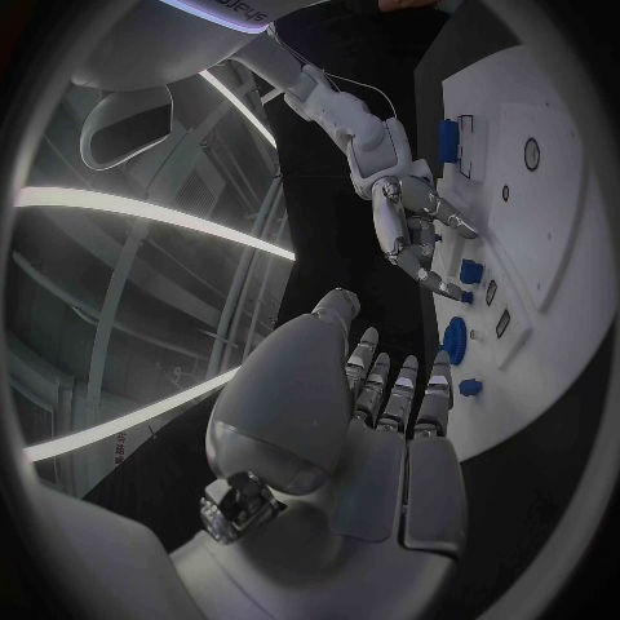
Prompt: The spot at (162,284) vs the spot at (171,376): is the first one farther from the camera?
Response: no

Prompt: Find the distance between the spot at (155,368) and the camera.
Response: ~5.4 feet

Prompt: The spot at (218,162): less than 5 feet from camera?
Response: no

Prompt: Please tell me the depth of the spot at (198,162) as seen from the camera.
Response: ~5.9 feet

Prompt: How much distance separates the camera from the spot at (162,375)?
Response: ~5.6 feet

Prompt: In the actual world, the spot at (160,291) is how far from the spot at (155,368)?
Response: ~2.7 feet

